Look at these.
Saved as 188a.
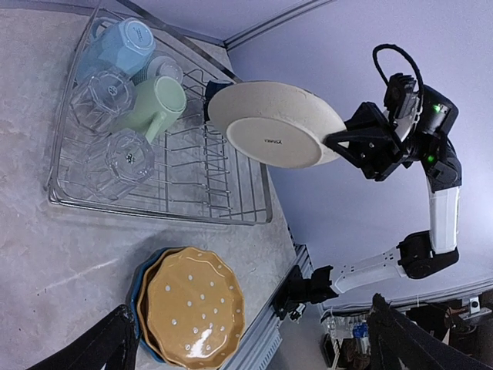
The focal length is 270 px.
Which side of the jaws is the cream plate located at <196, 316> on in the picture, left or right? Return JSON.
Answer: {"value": "left"}
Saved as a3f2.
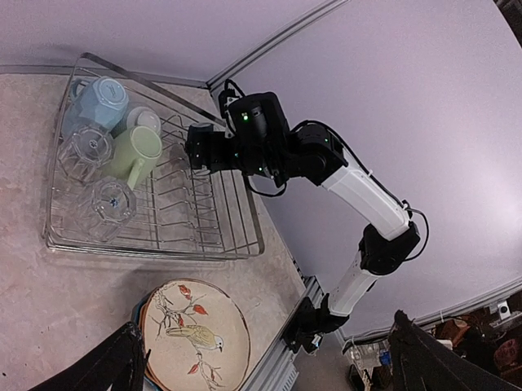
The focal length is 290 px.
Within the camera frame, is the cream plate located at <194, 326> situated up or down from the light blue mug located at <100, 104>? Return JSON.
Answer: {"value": "down"}
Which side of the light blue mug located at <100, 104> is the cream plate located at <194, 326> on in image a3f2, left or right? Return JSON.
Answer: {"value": "right"}
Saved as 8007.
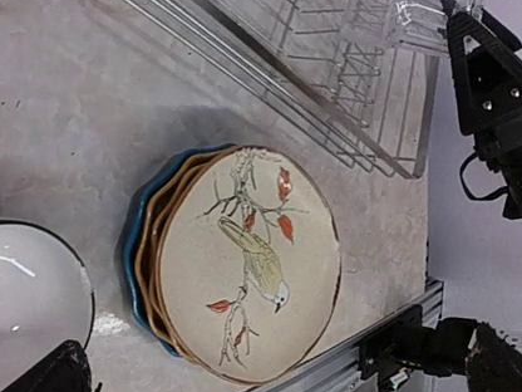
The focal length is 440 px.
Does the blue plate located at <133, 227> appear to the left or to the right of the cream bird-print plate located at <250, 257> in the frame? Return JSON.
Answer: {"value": "left"}
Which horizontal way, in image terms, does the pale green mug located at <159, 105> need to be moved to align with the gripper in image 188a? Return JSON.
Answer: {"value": "right"}
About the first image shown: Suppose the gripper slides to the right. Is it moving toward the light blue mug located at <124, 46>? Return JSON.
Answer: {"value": false}
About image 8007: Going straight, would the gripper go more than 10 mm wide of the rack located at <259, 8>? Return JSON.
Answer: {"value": true}
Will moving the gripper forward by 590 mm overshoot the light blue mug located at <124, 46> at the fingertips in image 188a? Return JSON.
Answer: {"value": true}
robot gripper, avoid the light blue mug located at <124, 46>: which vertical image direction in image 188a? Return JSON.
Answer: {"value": "down"}
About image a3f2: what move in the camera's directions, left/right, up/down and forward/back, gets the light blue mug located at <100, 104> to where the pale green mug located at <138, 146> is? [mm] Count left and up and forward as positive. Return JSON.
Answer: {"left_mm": -46, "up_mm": -55, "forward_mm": 41}
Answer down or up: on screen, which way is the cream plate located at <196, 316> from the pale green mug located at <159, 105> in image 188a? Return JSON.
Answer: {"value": "down"}
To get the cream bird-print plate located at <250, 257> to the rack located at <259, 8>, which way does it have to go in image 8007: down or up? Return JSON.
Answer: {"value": "up"}
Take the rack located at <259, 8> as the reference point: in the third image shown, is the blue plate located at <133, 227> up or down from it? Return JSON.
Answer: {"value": "down"}
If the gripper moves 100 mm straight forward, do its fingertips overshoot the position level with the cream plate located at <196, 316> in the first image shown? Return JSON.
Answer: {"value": false}
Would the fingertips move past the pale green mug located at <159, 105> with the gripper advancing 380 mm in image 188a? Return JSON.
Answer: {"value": true}
